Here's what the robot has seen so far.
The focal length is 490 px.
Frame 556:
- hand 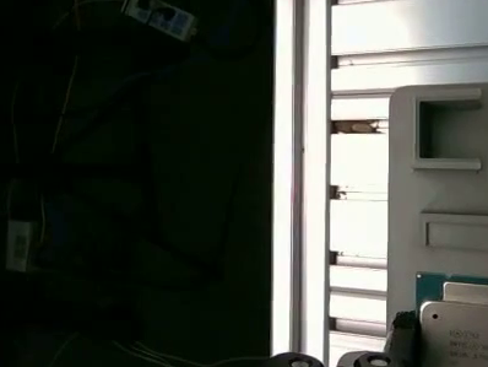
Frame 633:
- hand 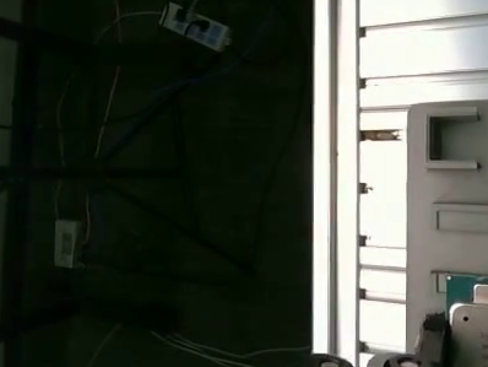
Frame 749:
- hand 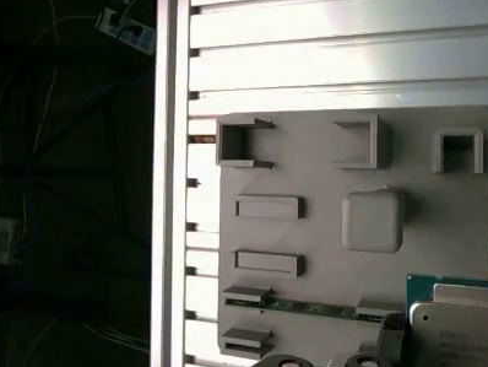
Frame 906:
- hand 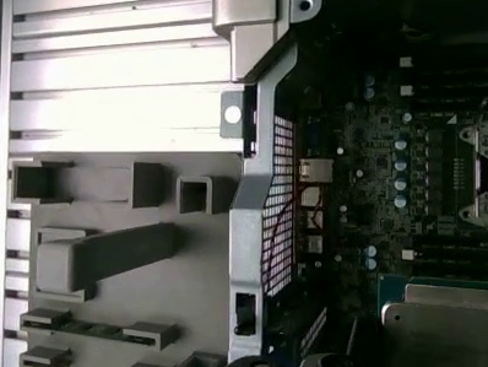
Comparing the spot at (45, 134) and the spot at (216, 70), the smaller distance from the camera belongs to the spot at (216, 70).
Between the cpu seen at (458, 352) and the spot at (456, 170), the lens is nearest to the cpu seen at (458, 352).
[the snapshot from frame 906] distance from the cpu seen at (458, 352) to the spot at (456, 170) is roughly 18.2 centimeters
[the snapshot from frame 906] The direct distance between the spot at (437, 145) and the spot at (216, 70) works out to 17.5 centimeters.
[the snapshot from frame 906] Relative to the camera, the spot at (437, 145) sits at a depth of 30.7 centimeters.
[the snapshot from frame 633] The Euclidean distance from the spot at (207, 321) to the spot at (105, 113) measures 63.9 centimeters.
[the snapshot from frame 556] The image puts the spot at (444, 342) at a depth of 14.8 centimeters.
